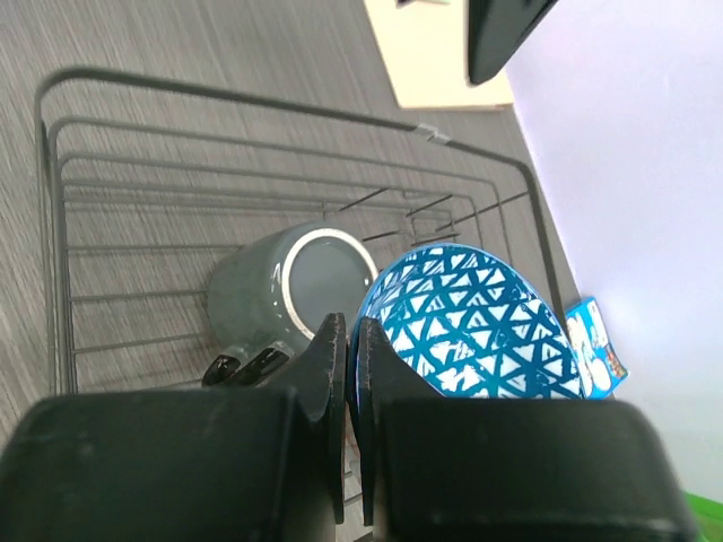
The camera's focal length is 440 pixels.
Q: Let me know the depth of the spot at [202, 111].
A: That's 0.351 meters.
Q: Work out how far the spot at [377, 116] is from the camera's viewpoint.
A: It's roughly 0.478 meters from the lens.
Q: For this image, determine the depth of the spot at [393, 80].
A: I'd say 0.504 meters.
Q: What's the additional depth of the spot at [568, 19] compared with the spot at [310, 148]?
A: Approximately 0.193 meters.
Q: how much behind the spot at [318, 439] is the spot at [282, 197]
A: Roughly 0.332 meters.
